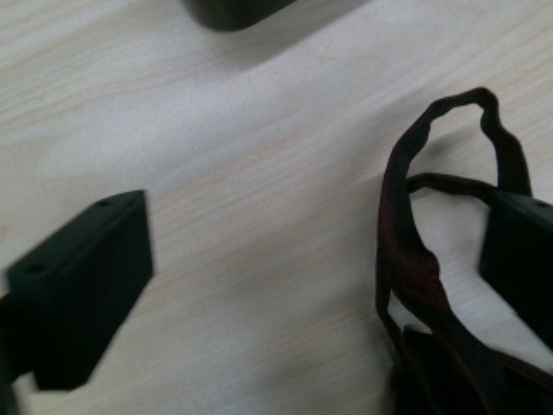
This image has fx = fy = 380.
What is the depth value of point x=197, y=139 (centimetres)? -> Estimated at 13.1cm.
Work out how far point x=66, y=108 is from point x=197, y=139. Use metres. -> Around 0.049m, point to point.
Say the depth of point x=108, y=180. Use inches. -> 5.2in, roughly.
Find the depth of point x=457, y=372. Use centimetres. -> Close to 10.3cm.
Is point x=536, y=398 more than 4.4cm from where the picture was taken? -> Yes.
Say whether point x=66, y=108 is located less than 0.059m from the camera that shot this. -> No.
